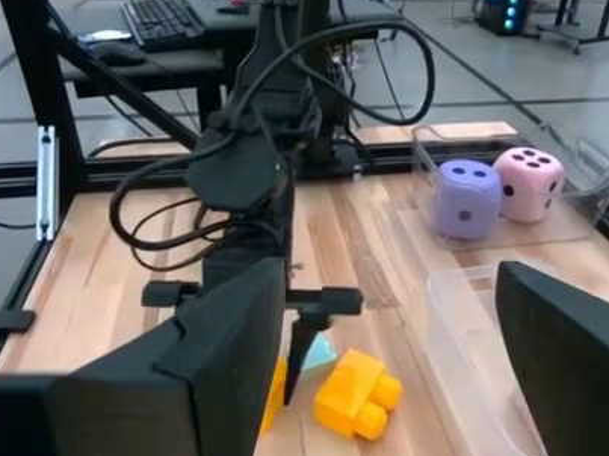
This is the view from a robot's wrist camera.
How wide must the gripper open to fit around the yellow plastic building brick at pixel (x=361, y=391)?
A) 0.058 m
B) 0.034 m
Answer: A)
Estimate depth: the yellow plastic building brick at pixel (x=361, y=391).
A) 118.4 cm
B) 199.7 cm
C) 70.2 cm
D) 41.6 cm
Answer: D)
